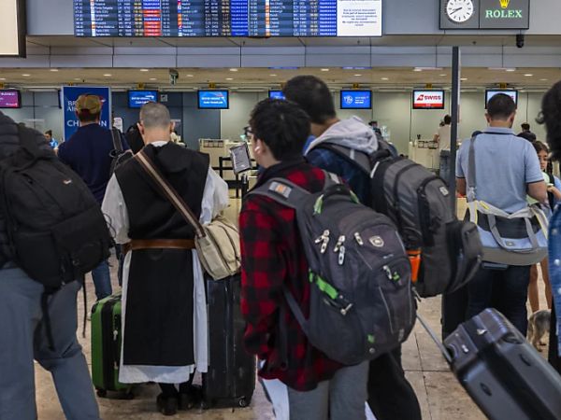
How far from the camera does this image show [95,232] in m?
2.82

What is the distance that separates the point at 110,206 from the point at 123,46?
8551mm

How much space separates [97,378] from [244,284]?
2129 mm

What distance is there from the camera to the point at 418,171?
2.55 meters

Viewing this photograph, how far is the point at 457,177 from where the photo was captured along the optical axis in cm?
421

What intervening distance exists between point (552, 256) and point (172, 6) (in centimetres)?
746

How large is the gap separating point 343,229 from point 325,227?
5 cm

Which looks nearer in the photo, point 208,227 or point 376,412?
point 376,412

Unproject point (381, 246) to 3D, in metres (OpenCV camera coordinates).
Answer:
(0.26, 0.10, 1.86)

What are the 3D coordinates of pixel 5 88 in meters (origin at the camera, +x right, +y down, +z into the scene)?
(-8.53, -3.79, 23.13)

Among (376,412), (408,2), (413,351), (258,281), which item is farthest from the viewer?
(408,2)

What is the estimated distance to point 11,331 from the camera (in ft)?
9.02

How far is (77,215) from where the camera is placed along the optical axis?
2.76 metres

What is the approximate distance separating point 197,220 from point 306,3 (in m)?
5.73

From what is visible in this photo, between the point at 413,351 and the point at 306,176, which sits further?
the point at 413,351

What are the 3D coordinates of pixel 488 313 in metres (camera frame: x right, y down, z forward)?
(0.68, 0.34, 2.34)

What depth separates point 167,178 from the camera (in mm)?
3404

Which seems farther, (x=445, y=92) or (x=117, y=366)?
(x=445, y=92)

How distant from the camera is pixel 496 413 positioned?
2.22 m

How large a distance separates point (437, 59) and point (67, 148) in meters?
7.48

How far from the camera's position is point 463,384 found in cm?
227

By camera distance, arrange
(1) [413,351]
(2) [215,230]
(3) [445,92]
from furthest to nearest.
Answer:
(3) [445,92], (1) [413,351], (2) [215,230]

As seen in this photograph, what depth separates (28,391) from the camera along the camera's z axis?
2.88 m
